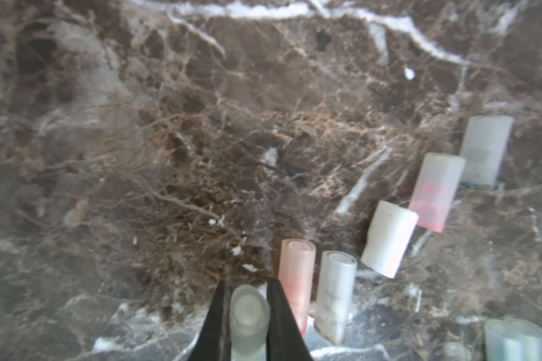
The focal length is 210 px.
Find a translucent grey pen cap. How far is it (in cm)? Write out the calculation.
Pixel: (338, 264)
Opposite edges: (317, 295), (351, 299)
Apparent size = sqrt((351 - 317)^2 + (299 - 295)^2) = 34 px
Actual size ≈ 1.6 cm
Depth = focal length * actual size / apparent size = 210 * 1.6 / 34 = 9.9 cm
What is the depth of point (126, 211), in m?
0.089
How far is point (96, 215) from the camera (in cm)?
8.7
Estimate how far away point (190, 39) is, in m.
0.088
